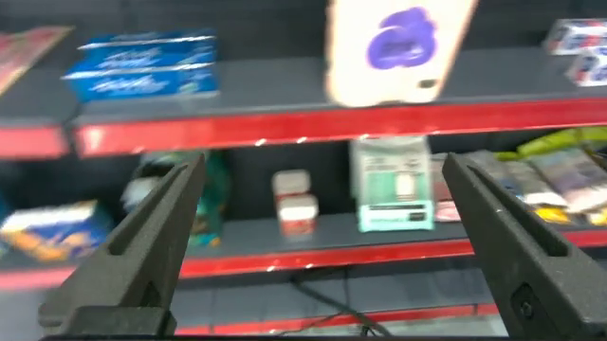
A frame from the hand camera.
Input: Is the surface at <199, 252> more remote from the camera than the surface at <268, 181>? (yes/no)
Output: no
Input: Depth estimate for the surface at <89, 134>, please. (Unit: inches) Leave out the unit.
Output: 15.5
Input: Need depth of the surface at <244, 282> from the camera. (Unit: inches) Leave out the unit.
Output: 38.9
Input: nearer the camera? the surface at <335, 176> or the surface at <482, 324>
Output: surface at <335, 176>
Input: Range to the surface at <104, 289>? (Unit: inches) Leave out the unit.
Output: 2.8
